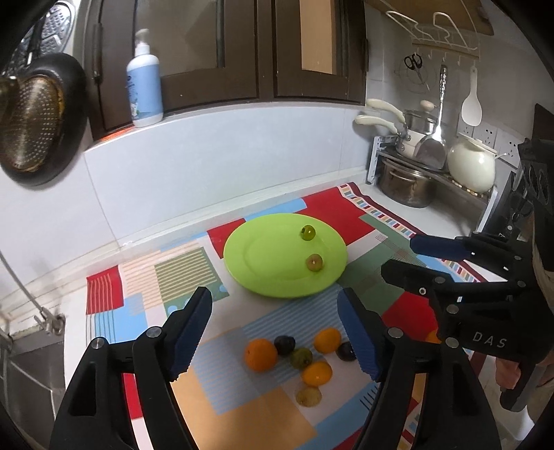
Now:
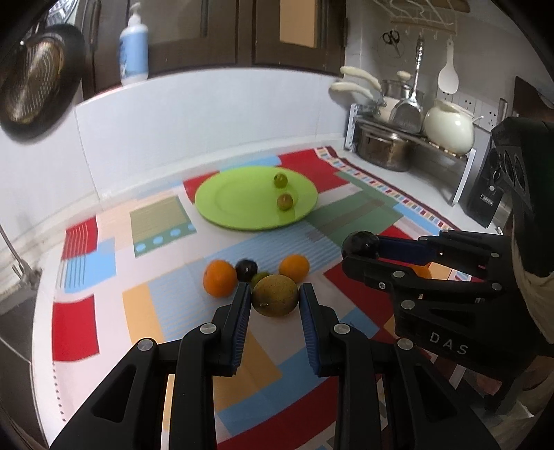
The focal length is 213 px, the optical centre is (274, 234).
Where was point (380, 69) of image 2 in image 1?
[402, 95]
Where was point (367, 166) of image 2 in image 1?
[390, 204]
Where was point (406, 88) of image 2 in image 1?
[430, 122]
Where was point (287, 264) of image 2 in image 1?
[321, 339]
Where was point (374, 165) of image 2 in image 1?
[397, 202]
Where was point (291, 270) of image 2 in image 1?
[325, 346]
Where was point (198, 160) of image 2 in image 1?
[222, 207]
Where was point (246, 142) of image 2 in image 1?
[270, 185]
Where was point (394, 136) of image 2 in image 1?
[417, 173]
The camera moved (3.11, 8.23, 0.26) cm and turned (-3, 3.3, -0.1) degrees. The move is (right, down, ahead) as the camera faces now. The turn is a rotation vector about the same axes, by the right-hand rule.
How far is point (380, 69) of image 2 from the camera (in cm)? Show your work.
In image 1: (402, 95)
Lens distortion: too large to triangulate
Depth by eye ≈ 49.6 cm
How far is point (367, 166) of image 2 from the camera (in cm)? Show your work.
In image 1: (390, 204)
Lens distortion: too large to triangulate
Depth by eye ≈ 55.2 cm
